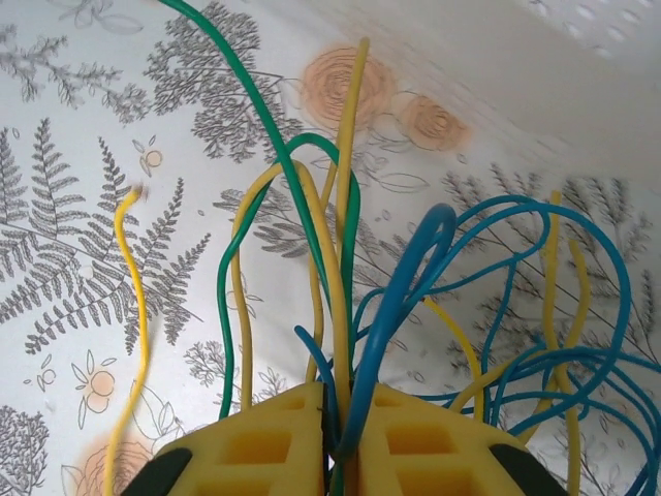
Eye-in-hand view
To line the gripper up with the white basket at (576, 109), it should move 10 centimetres right and 5 centimetres up.
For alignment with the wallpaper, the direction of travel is left.
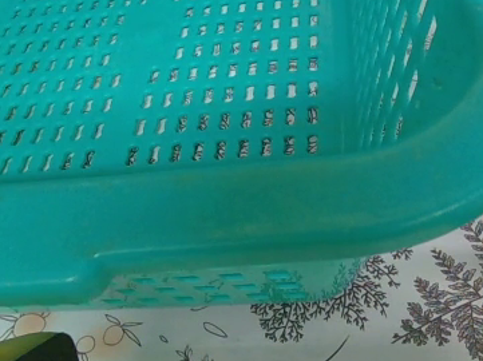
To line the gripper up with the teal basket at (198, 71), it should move 6 centimetres left and 1 centimetre up.
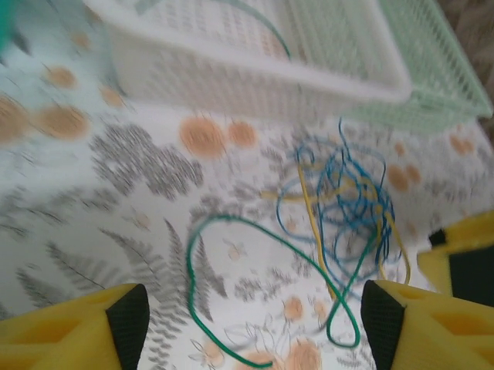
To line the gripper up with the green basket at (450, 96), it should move 23 centimetres right and 1 centimetre up.
